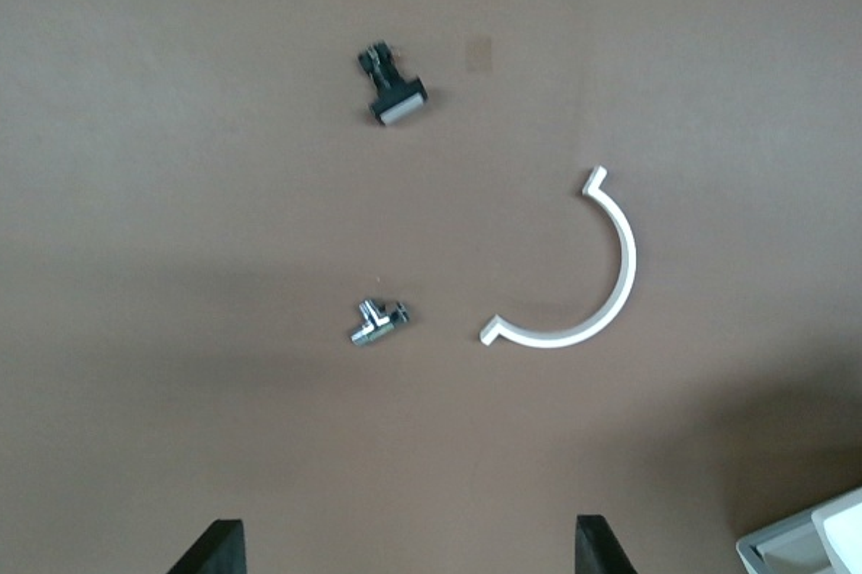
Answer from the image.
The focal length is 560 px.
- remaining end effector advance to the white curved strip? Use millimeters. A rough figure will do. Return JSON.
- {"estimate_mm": 377}
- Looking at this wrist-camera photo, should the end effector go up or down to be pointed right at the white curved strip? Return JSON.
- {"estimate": "up"}
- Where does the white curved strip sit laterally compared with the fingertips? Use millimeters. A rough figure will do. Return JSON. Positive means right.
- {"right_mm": 56}
